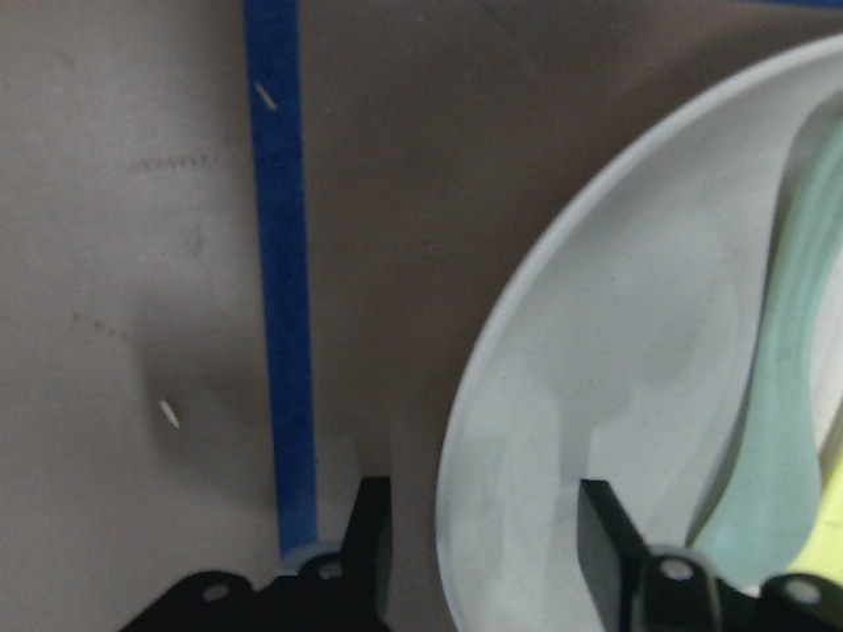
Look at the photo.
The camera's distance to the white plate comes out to 6.1 in.
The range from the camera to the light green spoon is 7.3 in.
